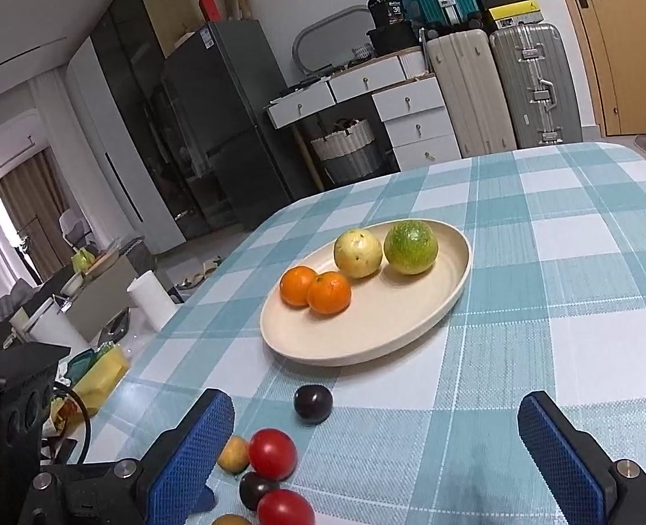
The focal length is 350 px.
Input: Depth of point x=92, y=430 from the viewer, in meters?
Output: ~0.336 meters
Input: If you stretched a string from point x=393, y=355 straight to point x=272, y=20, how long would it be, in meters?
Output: ~2.515 meters
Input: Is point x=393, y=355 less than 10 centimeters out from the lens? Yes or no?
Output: No
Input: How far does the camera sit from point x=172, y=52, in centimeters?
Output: ~185.1 centimeters
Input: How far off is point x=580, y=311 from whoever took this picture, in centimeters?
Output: ~18.7 centimeters
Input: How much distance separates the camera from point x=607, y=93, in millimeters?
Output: ~1355 millimeters
